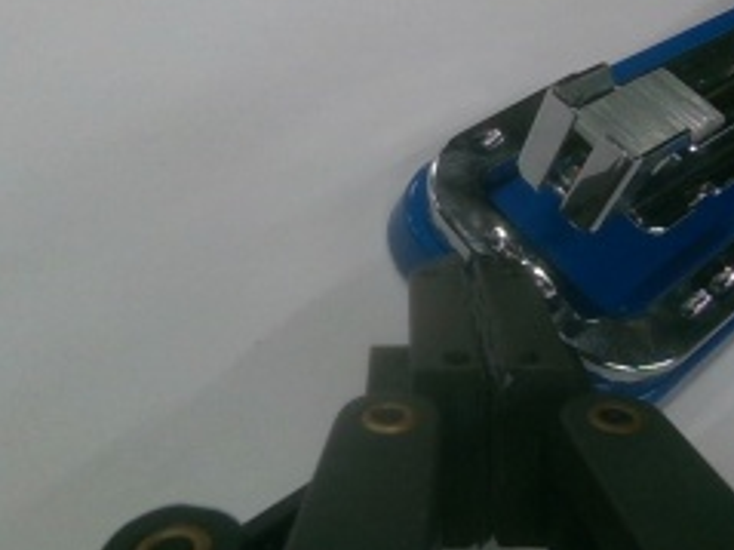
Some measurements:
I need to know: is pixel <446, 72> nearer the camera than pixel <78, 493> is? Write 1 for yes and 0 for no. 0
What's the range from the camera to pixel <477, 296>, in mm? 85
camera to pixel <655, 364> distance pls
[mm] 97
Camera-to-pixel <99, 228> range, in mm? 117
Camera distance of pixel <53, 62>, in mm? 136
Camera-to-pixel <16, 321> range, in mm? 107
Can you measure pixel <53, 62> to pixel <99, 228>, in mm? 42
